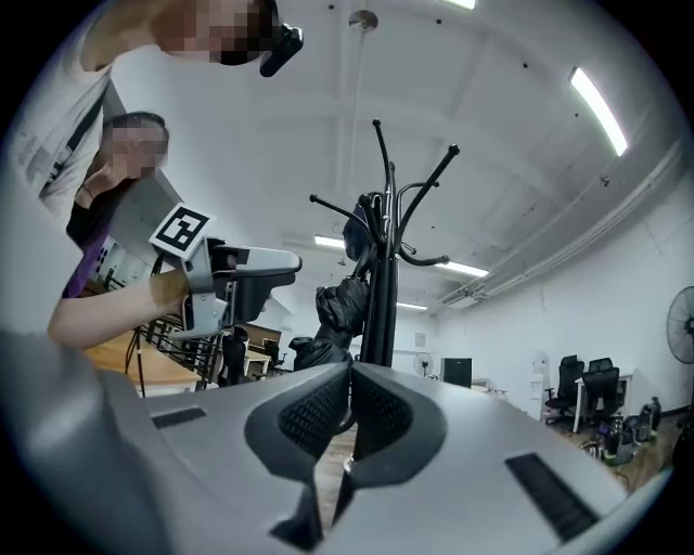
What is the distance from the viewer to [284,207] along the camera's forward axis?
316.0cm

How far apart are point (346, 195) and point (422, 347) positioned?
17.956 ft

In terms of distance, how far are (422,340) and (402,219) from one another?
20.404 feet

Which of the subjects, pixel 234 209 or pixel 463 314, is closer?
pixel 234 209

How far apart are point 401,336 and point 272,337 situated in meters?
4.599

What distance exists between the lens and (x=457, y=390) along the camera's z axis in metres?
0.058

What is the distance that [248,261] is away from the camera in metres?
0.174

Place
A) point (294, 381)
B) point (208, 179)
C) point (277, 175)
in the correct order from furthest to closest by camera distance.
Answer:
point (277, 175), point (208, 179), point (294, 381)

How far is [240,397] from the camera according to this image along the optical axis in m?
0.054

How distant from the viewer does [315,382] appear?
7.7cm

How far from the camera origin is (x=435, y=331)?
560.9 cm

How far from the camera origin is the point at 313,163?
2276 mm

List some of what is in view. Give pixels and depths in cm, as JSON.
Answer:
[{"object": "umbrella", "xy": [345, 304], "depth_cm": 29.0}, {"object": "pole", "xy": [377, 292], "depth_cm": 29.0}]

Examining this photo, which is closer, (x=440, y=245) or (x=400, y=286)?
(x=440, y=245)

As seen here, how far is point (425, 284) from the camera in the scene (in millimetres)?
4790

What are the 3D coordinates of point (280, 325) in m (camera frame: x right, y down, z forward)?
(-2.425, 1.637, 5.436)

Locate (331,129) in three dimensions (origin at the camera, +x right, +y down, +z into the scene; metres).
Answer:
(-0.244, -2.084, 1.794)

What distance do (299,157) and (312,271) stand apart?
3.559 m
